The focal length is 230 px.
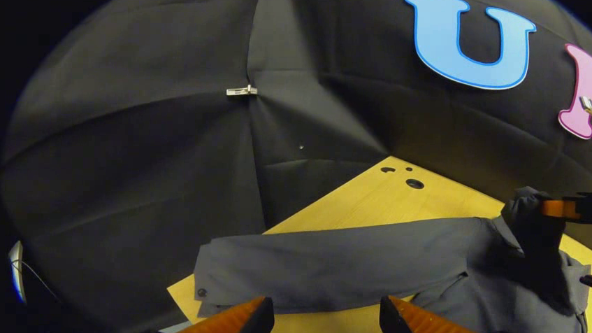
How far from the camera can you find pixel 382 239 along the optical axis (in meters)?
0.35

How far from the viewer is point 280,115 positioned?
0.73m

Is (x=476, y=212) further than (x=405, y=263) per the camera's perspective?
Yes

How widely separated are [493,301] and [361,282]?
236 millimetres

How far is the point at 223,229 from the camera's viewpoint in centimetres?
73.1

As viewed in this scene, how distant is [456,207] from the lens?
452mm

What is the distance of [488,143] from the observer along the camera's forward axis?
43.2cm

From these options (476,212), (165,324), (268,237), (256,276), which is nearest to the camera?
(256,276)

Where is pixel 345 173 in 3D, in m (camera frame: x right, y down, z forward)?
(0.176, 0.028, 0.783)

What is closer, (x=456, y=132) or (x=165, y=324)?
(x=456, y=132)

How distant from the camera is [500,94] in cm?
34.5

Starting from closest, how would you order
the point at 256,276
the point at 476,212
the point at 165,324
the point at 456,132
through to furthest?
the point at 256,276 → the point at 476,212 → the point at 456,132 → the point at 165,324

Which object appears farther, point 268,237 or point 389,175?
point 389,175

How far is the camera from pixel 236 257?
30.1 cm

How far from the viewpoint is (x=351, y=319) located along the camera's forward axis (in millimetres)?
210

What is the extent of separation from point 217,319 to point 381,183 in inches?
21.25

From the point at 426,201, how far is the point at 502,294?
1.056 feet

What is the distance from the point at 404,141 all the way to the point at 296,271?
0.56m

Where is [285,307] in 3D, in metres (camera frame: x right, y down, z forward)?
(-0.020, 0.199, 0.231)

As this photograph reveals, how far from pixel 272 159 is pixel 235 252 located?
18.97 inches

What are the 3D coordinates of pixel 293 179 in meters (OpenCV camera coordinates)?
(-0.010, 0.051, 0.786)

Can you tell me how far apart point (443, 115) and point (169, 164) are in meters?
0.78

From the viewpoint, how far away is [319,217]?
0.44 m
